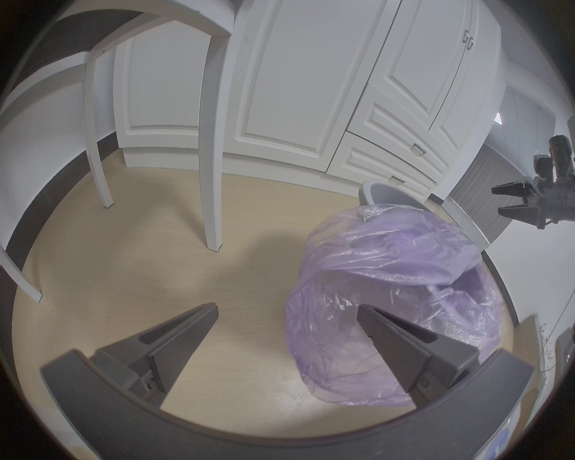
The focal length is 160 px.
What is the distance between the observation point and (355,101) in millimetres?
391

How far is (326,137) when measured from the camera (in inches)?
19.03

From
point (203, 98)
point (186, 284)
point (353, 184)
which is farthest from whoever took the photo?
point (353, 184)

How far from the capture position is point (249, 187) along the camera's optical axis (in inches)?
20.54

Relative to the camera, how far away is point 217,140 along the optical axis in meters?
0.168

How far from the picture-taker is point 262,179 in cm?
58.3

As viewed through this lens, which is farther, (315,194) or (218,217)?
(315,194)

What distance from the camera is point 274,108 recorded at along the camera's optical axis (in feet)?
1.297

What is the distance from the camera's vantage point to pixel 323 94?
0.374 meters

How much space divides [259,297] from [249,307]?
28 millimetres

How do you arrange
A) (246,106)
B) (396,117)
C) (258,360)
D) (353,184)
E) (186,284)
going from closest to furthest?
(258,360), (186,284), (246,106), (396,117), (353,184)

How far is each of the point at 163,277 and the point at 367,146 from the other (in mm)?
742

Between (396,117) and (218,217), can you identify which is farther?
(396,117)

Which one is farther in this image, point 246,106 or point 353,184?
point 353,184

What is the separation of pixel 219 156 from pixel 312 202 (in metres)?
0.422

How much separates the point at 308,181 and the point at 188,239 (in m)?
0.493

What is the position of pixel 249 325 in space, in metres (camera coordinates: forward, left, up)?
(0.236, 0.064, -0.160)

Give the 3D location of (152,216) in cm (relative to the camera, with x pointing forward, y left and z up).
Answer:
(31.8, 34.4, 3.6)

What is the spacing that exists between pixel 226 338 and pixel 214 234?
0.184 m

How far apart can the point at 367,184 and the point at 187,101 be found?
528mm

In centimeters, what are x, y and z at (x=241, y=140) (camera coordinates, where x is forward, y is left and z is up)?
(45.3, 15.0, 29.7)

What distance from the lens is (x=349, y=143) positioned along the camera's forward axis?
50.6 cm

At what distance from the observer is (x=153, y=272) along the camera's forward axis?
0.775ft
